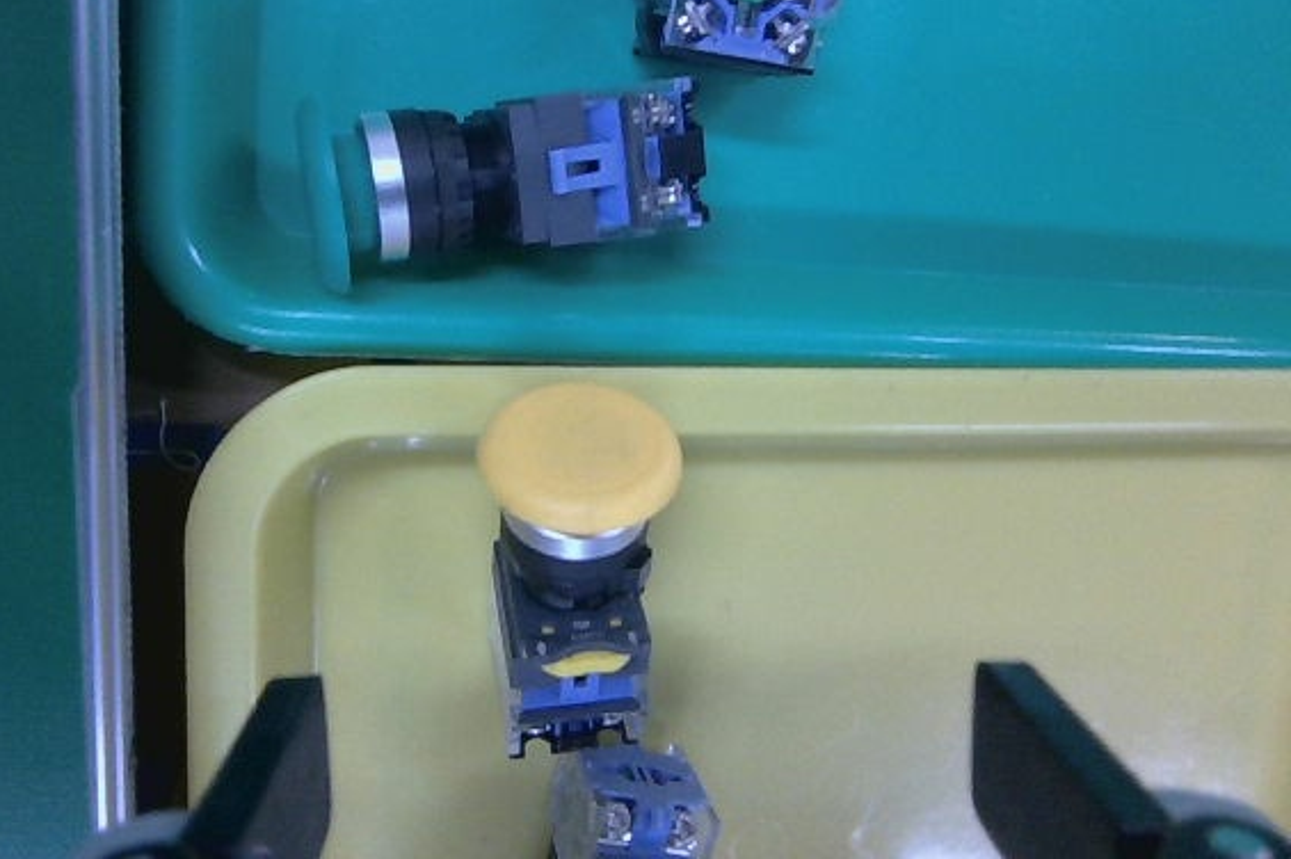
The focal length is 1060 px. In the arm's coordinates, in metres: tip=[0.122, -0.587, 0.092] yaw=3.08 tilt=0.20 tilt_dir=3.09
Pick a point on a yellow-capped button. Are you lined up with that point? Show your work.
Yellow-capped button: pixel (572, 588)
Spot straight below the gripper: (583, 591)
Error right in the image ≈ -0.001 m
Error up in the image ≈ 0.000 m
Image right, in the arm's axes = (cos(yaw), sin(yaw)) = (cos(3.08), sin(3.08)) = (-0.998, 0.062)
Image up, in the arm's axes = (-sin(yaw), cos(yaw)) = (-0.062, -0.998)
Move = error right × image right + error up × image up = -0.001 × (-0.998, 0.062) + 0.000 × (-0.062, -0.998) = (0.001, 0.000) m
Goal = tip + move = (0.122, -0.587) + (0.001, 0.000) = (0.123, -0.587) m
Length of the move = √(0.001² + 0.000²) = 0.001 m
Lined up (within 0.02 m)? 0.001 < 0.02, so yes
